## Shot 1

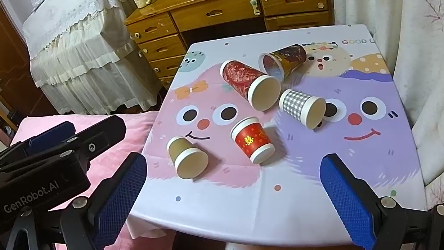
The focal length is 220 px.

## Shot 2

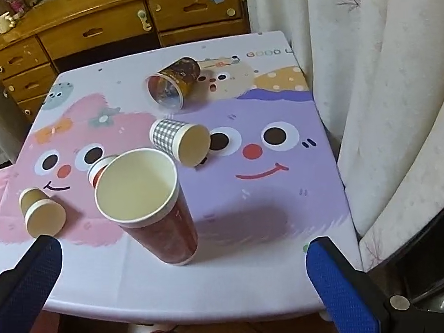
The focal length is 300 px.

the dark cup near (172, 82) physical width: 0.092 m
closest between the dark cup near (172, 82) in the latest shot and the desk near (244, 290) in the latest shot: the desk
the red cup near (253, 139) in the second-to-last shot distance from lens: 0.482 m
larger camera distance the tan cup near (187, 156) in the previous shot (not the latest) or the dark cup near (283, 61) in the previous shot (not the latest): the dark cup
